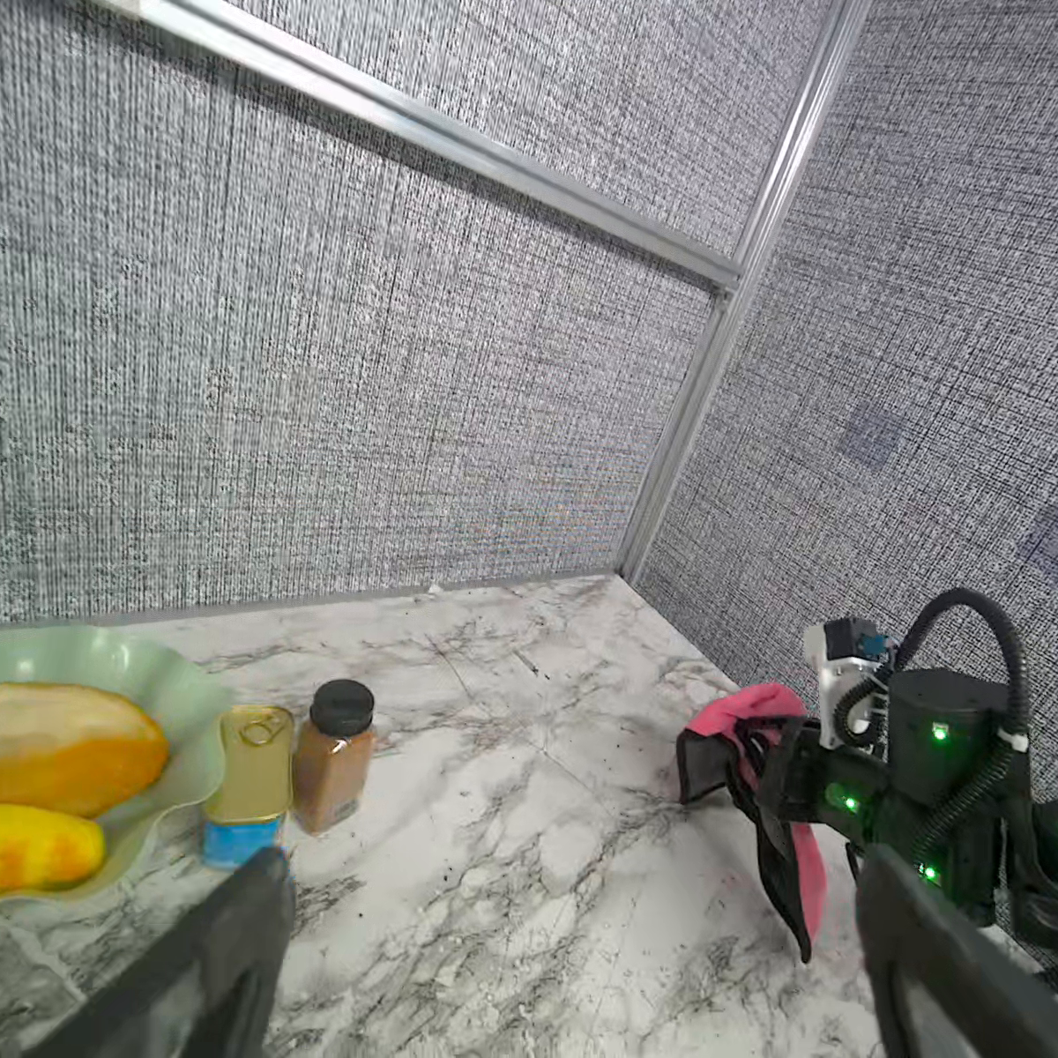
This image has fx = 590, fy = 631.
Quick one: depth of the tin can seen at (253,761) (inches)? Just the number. 16.6
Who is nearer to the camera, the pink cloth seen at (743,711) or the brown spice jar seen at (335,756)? brown spice jar
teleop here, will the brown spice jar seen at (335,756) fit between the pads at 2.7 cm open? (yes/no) no
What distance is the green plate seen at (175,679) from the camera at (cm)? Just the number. 45.5
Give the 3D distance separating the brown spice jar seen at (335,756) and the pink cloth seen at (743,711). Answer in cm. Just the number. 31.8
